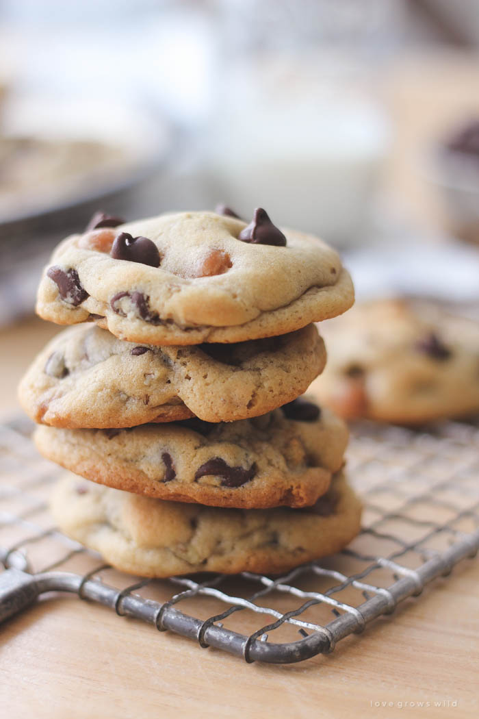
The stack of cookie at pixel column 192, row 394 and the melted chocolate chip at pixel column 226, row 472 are 2.1 cm apart.
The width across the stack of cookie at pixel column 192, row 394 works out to 8.4 cm.
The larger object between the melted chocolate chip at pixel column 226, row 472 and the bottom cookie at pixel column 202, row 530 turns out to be the bottom cookie.
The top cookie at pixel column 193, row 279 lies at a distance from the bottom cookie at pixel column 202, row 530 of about 6.2 cm.
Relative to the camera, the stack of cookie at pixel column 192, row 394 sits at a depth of 27.3 cm.
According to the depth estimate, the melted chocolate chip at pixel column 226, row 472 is 27.9 cm from the camera.
